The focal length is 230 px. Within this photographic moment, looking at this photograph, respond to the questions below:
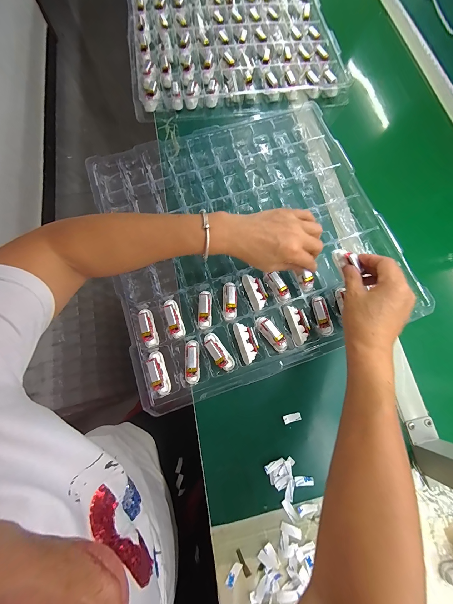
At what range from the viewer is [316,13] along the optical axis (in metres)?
0.547

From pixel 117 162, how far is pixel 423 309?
577 millimetres

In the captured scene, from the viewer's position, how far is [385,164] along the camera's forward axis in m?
1.074

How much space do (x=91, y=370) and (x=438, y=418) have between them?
1043 millimetres

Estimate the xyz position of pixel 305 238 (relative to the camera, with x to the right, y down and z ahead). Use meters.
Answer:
(0.103, -0.082, 0.295)

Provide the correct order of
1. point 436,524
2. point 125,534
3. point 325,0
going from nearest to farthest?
1. point 125,534
2. point 436,524
3. point 325,0

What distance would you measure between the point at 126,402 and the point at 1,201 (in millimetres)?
1231

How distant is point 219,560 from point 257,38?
3.163 feet

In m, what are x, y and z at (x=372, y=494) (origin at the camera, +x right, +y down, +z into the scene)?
(0.121, 0.160, 0.188)

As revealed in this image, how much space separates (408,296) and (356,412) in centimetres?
14.3

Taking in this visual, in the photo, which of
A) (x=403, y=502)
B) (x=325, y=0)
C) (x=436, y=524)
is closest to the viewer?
(x=403, y=502)

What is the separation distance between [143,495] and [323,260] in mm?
489

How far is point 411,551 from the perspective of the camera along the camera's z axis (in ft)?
0.529

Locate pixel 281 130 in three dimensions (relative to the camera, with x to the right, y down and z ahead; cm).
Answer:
(11.5, -35.8, 47.5)

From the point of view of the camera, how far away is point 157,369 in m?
0.325

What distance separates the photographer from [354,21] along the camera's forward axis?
103.6 centimetres

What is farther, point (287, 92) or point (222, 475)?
point (287, 92)

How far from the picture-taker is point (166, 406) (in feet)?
1.008

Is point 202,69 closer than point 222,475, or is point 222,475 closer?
point 222,475

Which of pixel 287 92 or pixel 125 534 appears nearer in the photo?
pixel 125 534

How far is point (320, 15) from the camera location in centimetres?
54.6

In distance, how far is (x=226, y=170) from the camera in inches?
17.36

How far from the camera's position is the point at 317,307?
0.354 meters
